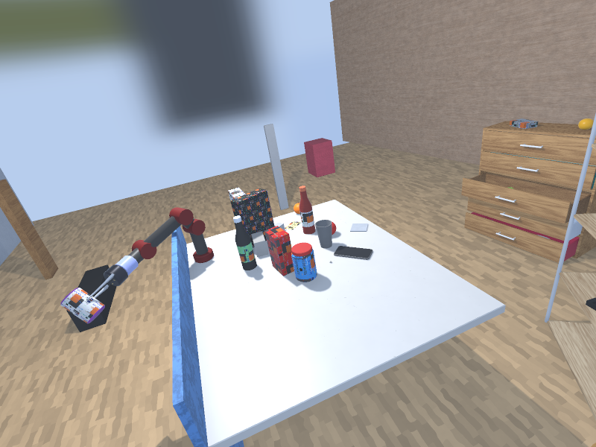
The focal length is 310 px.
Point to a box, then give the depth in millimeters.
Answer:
(254, 211), 1403 millimeters

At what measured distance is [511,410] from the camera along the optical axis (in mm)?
1307

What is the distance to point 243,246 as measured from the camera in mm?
1226

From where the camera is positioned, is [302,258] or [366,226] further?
[366,226]

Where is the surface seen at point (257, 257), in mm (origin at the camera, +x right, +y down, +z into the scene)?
(-179, 150, 1360)

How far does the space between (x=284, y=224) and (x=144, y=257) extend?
67.9 centimetres

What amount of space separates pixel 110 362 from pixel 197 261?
1128mm

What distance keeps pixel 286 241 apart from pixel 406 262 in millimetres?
457

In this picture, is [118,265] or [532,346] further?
[532,346]

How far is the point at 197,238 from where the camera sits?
53.39 inches

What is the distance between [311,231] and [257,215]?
0.269 meters

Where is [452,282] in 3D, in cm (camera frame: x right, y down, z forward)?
(50.9, 19.5, 101.4)

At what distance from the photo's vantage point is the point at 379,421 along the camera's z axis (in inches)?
53.18

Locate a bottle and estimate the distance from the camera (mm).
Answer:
(244,246), 1227 mm

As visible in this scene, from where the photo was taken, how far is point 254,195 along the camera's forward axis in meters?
1.383

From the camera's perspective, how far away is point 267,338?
3.024 ft

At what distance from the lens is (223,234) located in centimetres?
163.1

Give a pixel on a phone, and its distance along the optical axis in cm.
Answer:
(353, 252), 125.5 cm

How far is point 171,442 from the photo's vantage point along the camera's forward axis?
1409 millimetres
